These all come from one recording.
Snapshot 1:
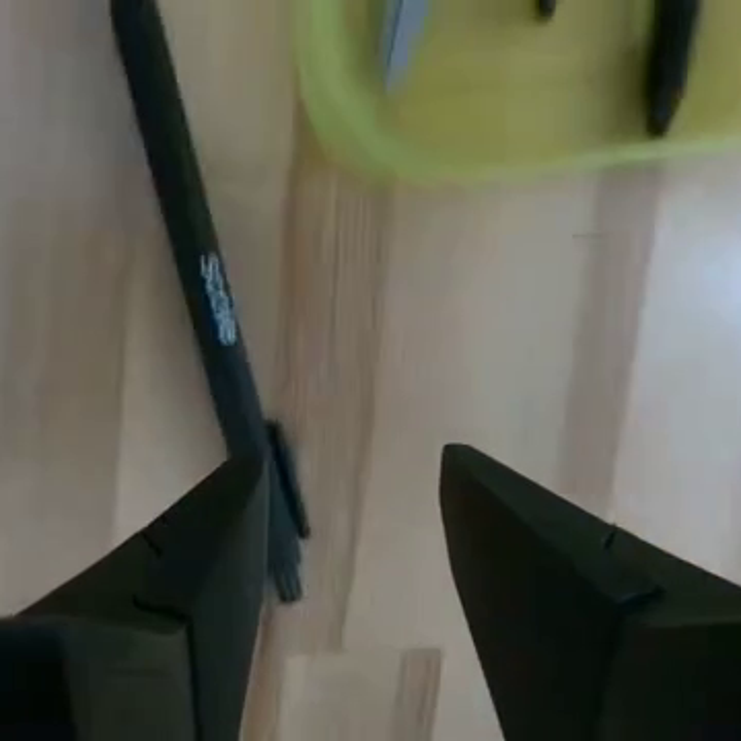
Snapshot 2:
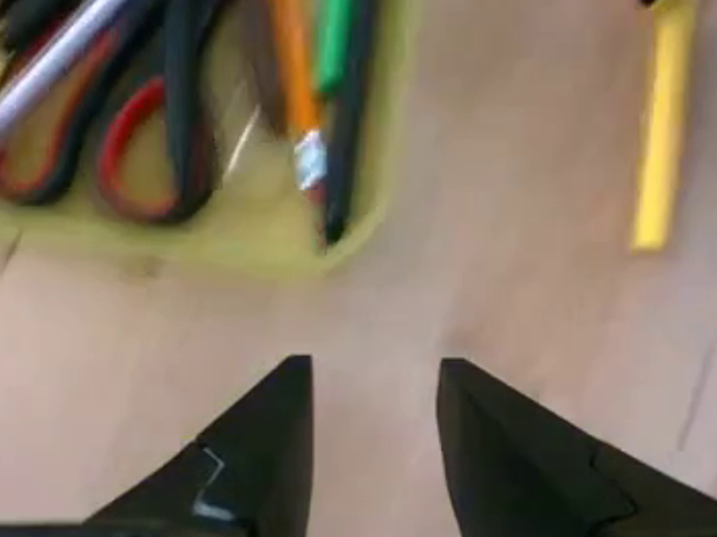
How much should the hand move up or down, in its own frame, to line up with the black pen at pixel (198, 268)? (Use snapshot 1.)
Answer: up 2.6 cm
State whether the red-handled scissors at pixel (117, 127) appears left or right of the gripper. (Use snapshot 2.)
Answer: left
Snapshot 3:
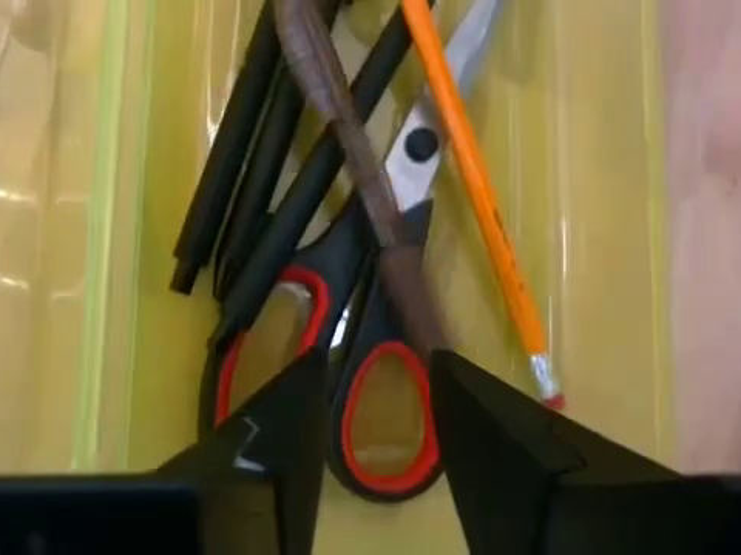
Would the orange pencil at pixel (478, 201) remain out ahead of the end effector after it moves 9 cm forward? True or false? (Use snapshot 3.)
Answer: false
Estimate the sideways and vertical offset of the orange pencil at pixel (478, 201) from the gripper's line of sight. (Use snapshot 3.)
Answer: right 3.3 cm, up 2.7 cm
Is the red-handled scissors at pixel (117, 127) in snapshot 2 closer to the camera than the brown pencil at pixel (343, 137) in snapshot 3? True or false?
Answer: false
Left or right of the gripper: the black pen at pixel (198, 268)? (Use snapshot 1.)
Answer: left
